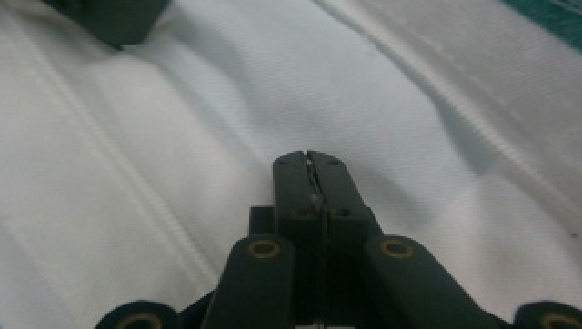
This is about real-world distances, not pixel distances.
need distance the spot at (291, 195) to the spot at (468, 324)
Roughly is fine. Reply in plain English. approx 4cm
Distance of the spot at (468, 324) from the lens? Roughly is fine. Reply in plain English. The depth is 6cm.
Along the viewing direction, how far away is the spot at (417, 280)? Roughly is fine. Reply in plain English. The camera is 7cm from the spot at (417, 280).
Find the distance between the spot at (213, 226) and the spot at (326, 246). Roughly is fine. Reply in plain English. Around 5cm, point to point.
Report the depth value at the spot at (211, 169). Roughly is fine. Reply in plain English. I'd estimate 13cm.
